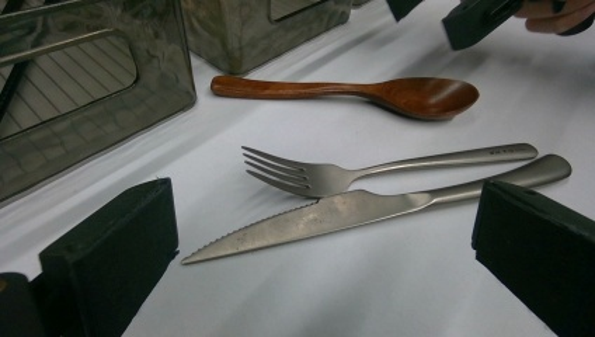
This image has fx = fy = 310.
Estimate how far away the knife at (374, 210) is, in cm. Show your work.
True size ≈ 1.6 cm
Edges: (370, 192), (377, 220)
Size in pixels = √((377 − 370)² + (220 − 192)²) = 29 px
Distance from the camera = focal length × true size / size in pixels = 310 × 1.6 / 29 = 17.1 cm
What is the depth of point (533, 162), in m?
0.19
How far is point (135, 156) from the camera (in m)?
0.17
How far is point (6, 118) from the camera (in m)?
0.18
